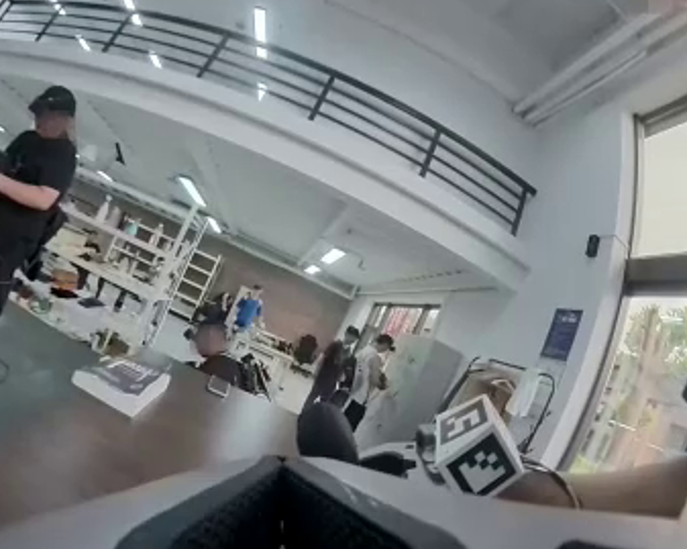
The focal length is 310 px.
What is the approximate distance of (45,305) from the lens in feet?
7.52

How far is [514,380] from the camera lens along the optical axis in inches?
91.65

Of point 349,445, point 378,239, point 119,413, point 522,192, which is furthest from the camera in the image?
point 378,239

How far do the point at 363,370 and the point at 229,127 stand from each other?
9.149 ft

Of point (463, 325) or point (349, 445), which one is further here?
point (463, 325)

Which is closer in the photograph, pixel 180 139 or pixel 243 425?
pixel 243 425

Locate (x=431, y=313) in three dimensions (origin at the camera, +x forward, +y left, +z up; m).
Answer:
(4.577, -1.302, -0.557)

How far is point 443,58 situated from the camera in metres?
3.42

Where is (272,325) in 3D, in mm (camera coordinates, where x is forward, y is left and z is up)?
(5135, 1211, -879)

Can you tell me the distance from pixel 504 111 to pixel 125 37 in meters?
4.61

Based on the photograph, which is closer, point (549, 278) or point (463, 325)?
point (549, 278)

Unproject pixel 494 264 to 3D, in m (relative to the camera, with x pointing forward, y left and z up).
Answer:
(3.066, -1.513, 0.116)

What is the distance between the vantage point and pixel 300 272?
5.34 metres

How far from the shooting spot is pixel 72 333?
89.97 inches

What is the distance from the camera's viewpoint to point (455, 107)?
11.032ft

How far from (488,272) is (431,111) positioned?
1.81 meters

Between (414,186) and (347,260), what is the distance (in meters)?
1.96

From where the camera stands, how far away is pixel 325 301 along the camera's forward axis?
17.537 feet

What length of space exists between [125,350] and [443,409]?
3067 mm

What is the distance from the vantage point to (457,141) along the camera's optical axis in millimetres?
3215

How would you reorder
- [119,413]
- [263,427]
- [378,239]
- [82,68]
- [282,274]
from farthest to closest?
[282,274] → [378,239] → [82,68] → [263,427] → [119,413]

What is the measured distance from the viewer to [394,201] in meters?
2.83

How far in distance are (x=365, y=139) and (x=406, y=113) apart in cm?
54.6
